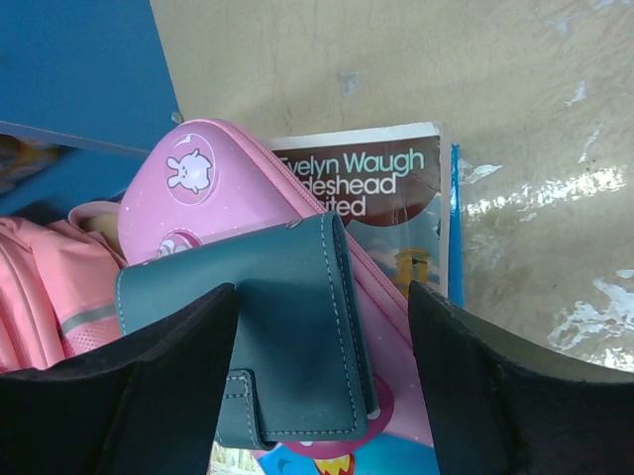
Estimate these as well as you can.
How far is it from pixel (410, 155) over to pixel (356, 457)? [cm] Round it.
12cm.
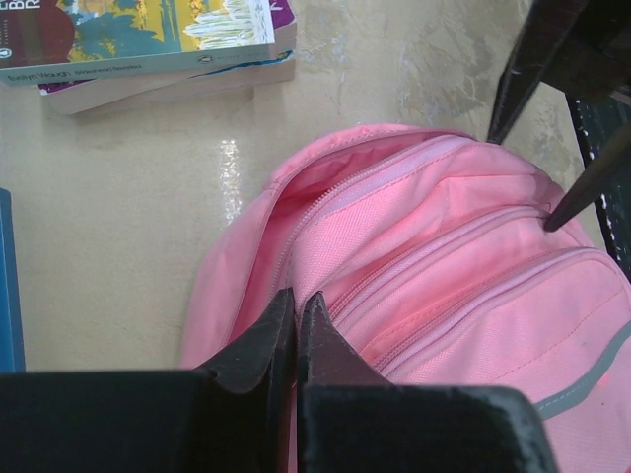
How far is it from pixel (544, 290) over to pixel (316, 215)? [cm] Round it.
12cm.
